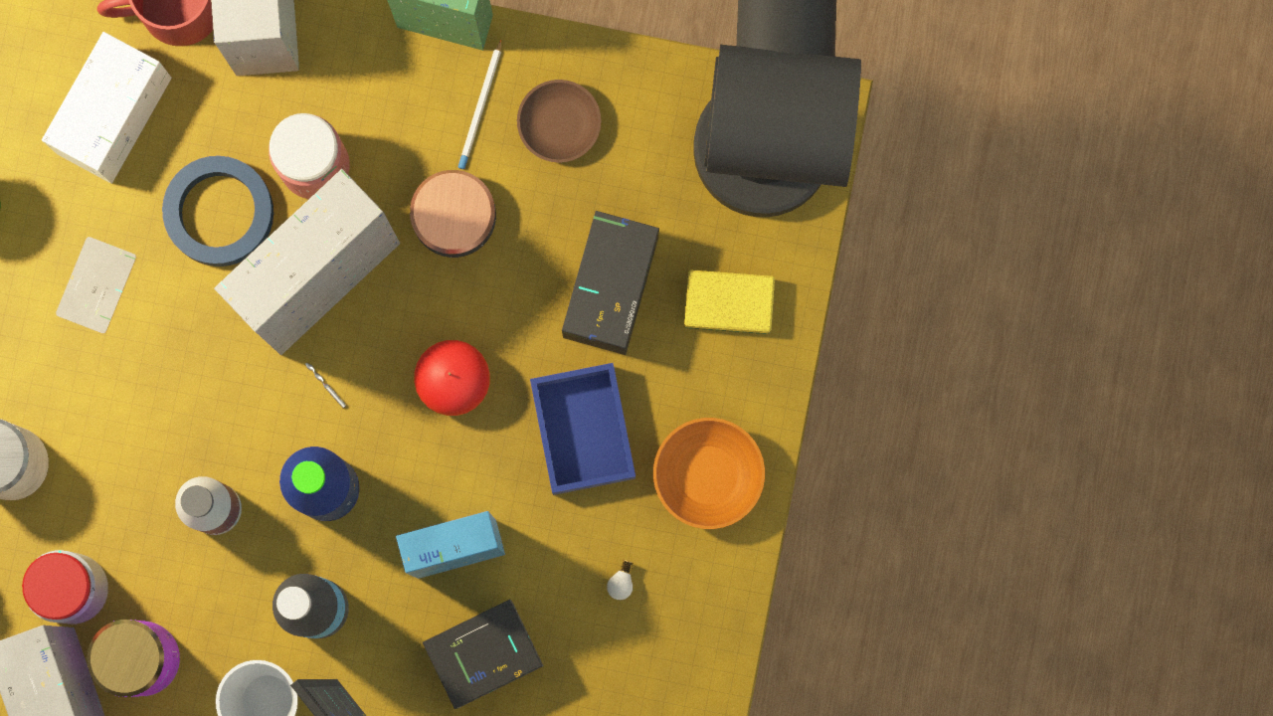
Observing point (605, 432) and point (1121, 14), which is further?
point (1121, 14)

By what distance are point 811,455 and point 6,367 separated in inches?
49.64

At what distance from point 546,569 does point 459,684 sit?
151 millimetres

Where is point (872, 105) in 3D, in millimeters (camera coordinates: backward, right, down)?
(-4028, 311, -332)

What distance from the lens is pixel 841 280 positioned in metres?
4.004

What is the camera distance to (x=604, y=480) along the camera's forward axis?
3.018 metres

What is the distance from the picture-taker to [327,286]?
9.706 feet

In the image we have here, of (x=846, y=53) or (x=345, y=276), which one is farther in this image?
(x=846, y=53)

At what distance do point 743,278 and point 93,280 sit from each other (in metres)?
0.653

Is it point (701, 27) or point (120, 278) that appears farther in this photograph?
point (701, 27)

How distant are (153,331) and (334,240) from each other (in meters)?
0.300

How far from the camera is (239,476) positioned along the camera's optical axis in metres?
3.054

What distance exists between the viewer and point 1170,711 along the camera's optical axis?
3.946 m

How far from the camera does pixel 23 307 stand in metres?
3.071

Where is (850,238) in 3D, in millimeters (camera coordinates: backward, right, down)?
(-4010, 281, -157)

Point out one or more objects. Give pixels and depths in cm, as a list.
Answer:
- box [309,263]: 286.2 cm
- jar [65,587]: 294.2 cm

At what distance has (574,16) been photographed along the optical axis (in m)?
4.040

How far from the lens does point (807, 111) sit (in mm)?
2444
